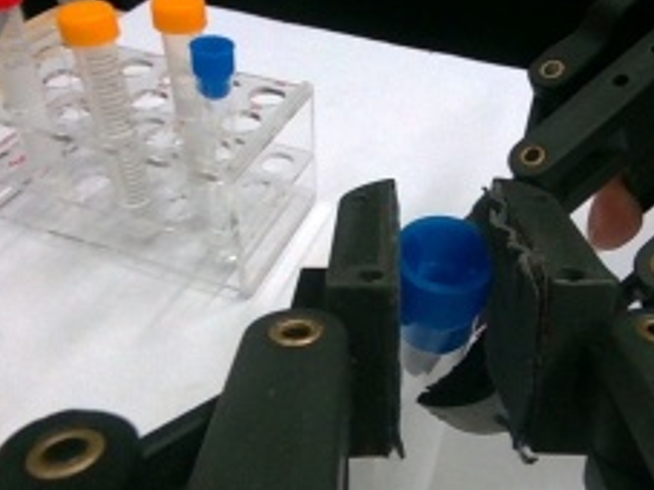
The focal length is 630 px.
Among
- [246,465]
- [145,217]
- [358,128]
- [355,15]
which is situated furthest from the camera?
[355,15]

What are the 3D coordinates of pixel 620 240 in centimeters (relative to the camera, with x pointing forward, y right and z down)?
(15.6, 7.7, -0.1)

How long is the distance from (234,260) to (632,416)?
26.1 centimetres

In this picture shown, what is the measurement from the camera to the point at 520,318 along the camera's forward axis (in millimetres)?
79

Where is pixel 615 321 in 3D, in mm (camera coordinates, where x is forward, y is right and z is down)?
(69, 33, 9)

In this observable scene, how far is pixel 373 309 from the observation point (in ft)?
0.25

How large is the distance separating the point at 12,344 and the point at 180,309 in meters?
0.07

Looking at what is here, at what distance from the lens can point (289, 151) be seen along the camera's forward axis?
0.31 m

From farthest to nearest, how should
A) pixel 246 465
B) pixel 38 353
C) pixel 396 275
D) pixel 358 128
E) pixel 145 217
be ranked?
1. pixel 358 128
2. pixel 145 217
3. pixel 38 353
4. pixel 396 275
5. pixel 246 465

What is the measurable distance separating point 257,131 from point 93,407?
0.13 metres

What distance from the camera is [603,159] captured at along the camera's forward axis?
0.13m

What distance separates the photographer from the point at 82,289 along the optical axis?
0.990 feet

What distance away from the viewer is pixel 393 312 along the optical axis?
0.08m

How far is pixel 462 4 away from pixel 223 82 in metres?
0.74

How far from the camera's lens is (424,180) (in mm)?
361

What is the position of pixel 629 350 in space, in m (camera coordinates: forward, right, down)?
(0.063, 0.032, 0.011)

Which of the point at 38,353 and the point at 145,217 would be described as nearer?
the point at 38,353

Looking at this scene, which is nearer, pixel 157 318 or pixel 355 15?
pixel 157 318

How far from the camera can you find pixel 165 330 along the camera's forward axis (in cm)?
28.4

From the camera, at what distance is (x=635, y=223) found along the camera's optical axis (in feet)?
0.49

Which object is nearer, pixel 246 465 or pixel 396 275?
pixel 246 465

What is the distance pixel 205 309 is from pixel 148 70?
122 mm

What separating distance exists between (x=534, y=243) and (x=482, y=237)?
0.02 m
